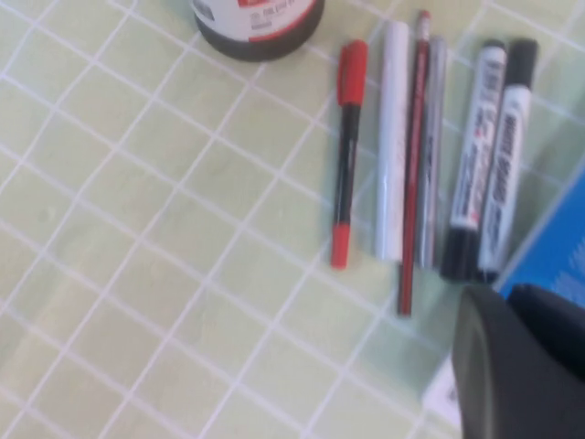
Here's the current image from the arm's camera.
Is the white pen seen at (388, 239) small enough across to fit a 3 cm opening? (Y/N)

Y

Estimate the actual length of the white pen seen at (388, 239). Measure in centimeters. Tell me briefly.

14.6 cm end to end.

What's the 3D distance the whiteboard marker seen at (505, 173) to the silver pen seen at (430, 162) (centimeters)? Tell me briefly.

About 4.1 cm apart.

